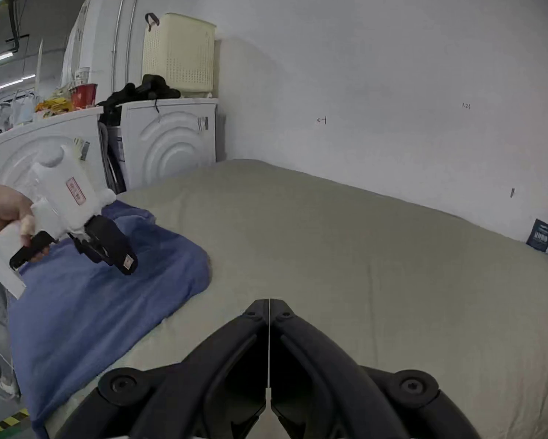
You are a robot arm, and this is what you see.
Between point (259,160) and point (167,194), the one closer to the camera is point (167,194).
Seen from the camera, of point (128,253) and point (311,128) the further one is point (311,128).
A string stretched from point (216,175) to point (128,253) would measure 59.5 cm.
Point (311,205) lies at roughly 63.8 cm from the camera.
